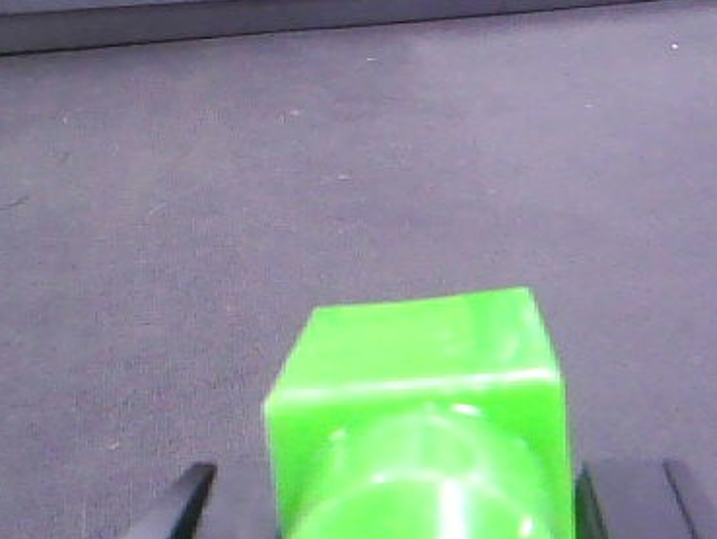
(1) Need the farther of the point at column 682, row 296 and the point at column 440, row 4 from the camera.
Solution: The point at column 440, row 4.
(2) Could you estimate how far the point at column 572, row 74 is from the camera (millimeters)? A rough figure will do.
Solution: 924 mm.
(3) how far away is the point at column 154, row 376 from the camera in this shot
Give it in millimeters. A rough figure will do.
Solution: 603 mm.
(4) How far into the scene is the point at column 525, row 172, counting from the camera (millimeters)? A rough figure will do.
Solution: 786 mm.
(5) How far off is the point at column 156, row 226 from whoever took this picture (millimeters)? A rough figure will do.
Solution: 734 mm.
(6) What depth does the camera see the point at column 298, row 152 at (millimeters)? A rough figure will do.
Solution: 813 mm.
(7) Taking depth into account, what's the distance between the point at column 298, row 152 and the point at column 156, row 226 (millimeters)? A rough figure will do.
Solution: 145 mm.
